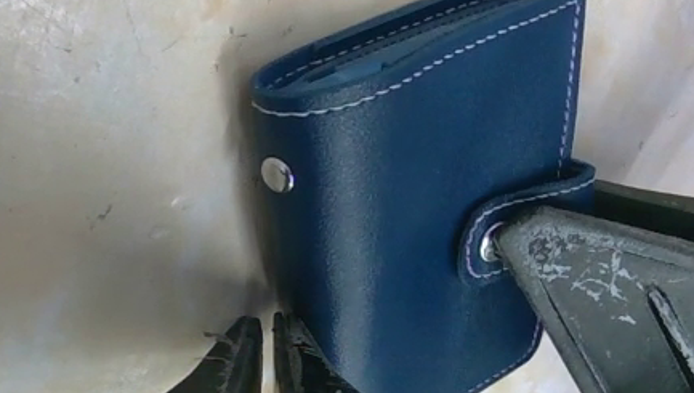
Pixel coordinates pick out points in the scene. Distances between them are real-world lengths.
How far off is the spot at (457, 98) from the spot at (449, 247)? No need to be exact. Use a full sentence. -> The direct distance between the spot at (449, 247) and the spot at (457, 98) works out to 3 centimeters.
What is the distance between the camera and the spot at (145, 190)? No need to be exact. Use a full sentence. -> In this image, the depth of the spot at (145, 190) is roughly 11 centimeters.
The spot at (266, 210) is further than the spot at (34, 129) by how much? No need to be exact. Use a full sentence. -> Subtracting the depth of the spot at (34, 129) from that of the spot at (266, 210) gives 4 centimeters.
